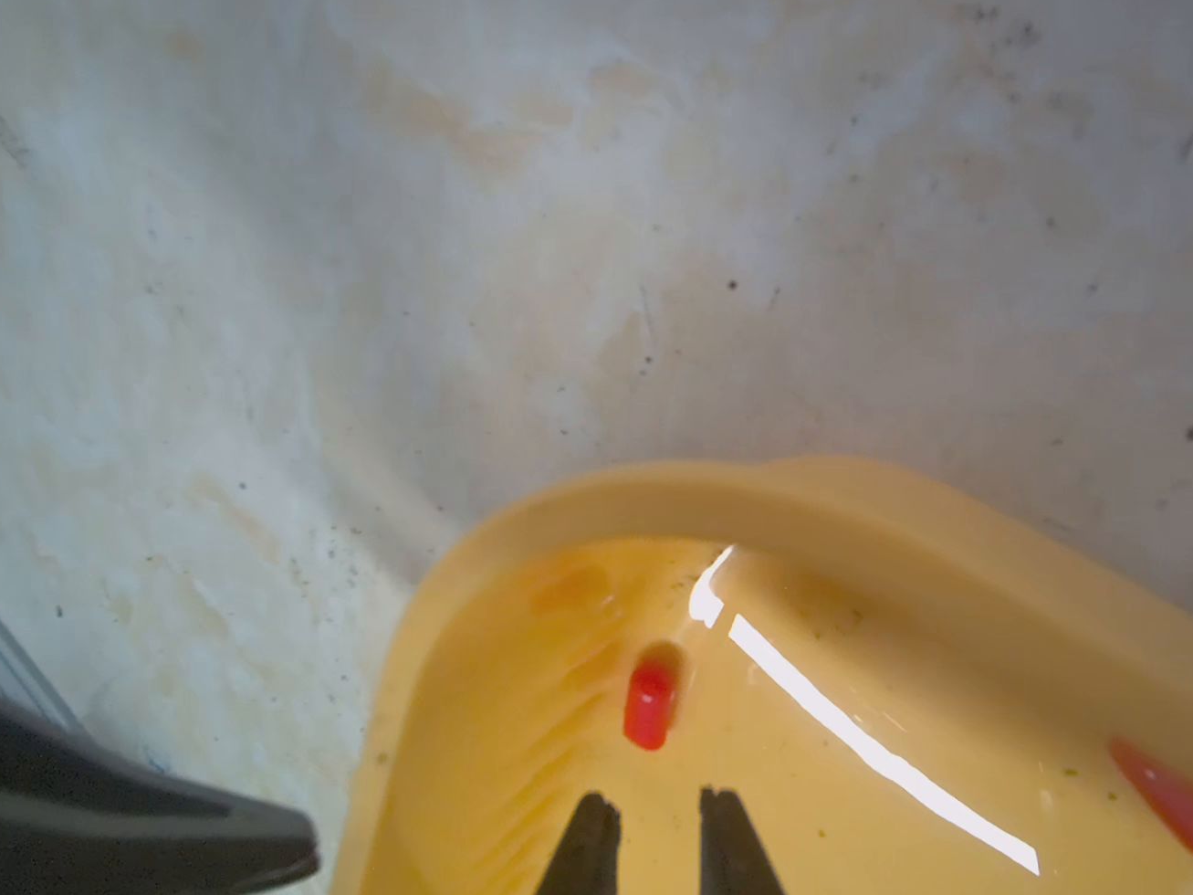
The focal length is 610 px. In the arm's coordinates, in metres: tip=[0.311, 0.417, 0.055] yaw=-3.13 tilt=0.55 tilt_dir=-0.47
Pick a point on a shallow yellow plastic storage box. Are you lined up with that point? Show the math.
Shallow yellow plastic storage box: at (926, 669)
Going straight down, the gripper lands at: (748, 682)
Offset right in the picture ≈ 0.032 m
Offset up in the picture ≈ 0.012 m
Picture right, in the arm's axes = (cos(yaw), sin(yaw)) = (cos(-3.13), sin(-3.13)) = (-1.000, -0.012)
Picture up, in the arm's axes = (-sin(yaw), cos(yaw)) = (0.012, -1.000)
Move = offset right * picture right + offset up * picture up = 0.032 * (-1.000, -0.012) + 0.012 * (0.012, -1.000) = (-0.032, -0.012) m
Goal = tip + move = (0.311, 0.417) + (-0.032, -0.012) = (0.279, 0.405) m
Length of the move = sqrt((-0.032)^2 + (-0.012)^2) = 0.034 m
Lined up (within 0.02 m)? 0.034 >= 0.02, so no
